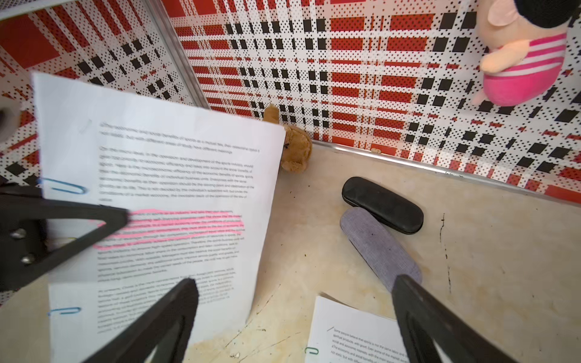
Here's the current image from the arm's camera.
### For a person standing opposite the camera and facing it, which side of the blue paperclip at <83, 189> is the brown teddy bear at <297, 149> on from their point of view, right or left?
left

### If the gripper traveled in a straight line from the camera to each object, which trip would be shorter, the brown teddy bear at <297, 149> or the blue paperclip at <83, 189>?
the blue paperclip

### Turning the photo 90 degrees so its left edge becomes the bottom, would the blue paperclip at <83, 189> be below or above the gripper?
below

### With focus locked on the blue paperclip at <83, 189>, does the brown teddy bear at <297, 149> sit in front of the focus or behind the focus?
behind the focus

